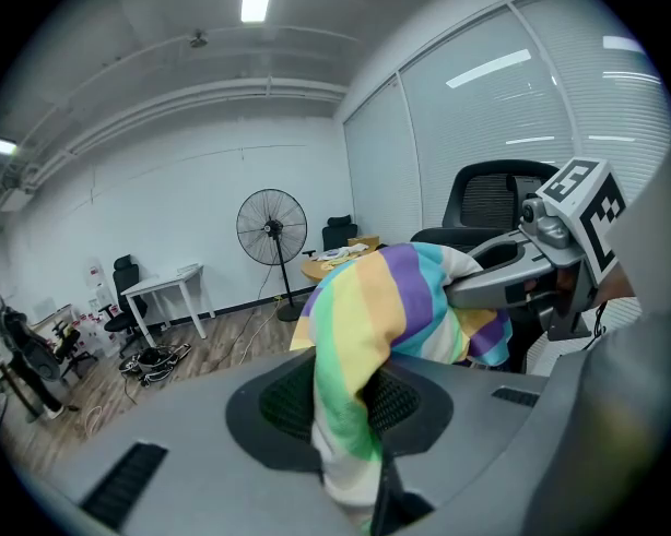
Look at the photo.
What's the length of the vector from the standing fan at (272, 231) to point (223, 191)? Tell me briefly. The vector from the standing fan at (272, 231) to point (223, 191) has a length of 94.6 cm.
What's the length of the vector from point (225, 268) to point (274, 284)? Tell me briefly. The vector from point (225, 268) to point (274, 284) has a length of 69.9 cm.
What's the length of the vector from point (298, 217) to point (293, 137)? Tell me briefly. The vector from point (298, 217) to point (293, 137) has a length of 128.0 cm.
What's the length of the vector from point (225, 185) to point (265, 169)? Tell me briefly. The vector from point (225, 185) to point (265, 169) has a length of 53.5 cm.
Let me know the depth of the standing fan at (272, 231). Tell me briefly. The standing fan at (272, 231) appears at a camera distance of 160.1 cm.
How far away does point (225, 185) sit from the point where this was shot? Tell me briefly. Seen from the camera, point (225, 185) lies at a depth of 168.1 cm.
